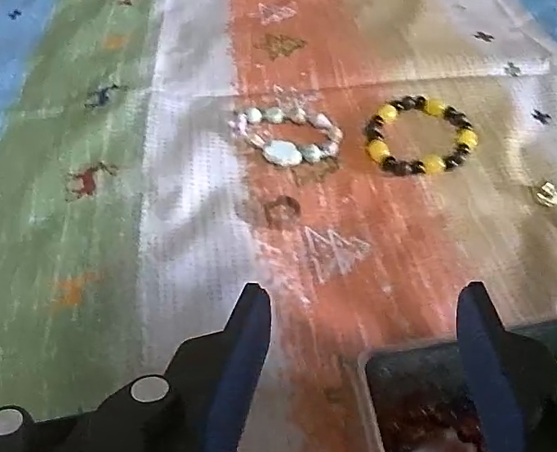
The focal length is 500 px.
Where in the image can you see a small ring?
[282,210]

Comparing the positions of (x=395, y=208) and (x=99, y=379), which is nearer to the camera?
(x=99, y=379)

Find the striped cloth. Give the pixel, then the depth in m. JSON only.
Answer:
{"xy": [27, 126], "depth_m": 0.339}

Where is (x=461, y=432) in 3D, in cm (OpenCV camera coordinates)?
(7.9, 9.6, 20.4)

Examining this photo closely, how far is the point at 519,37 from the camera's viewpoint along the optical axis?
1.381 feet

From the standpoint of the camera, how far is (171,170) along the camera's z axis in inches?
12.33

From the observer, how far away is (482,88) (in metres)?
0.368

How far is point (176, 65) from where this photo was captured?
38.4cm

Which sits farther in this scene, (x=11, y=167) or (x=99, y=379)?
(x=11, y=167)

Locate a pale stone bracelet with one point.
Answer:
(287, 136)

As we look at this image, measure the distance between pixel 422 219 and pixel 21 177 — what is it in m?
0.263

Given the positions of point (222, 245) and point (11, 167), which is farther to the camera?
point (11, 167)

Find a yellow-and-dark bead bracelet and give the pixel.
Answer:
(420,136)

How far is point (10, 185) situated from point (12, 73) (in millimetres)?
139

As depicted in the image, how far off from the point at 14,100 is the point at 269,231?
244 mm

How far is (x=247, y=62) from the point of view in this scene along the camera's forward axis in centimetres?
38.9

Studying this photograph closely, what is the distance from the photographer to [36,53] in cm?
39.8

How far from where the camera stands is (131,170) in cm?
31.2

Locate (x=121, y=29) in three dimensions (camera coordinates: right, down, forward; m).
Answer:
(-0.149, -0.173, 0.419)

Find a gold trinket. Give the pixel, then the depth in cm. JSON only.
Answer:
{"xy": [546, 193], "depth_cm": 30.1}

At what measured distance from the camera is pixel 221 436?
3.21 inches

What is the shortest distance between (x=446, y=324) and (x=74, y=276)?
20.0cm
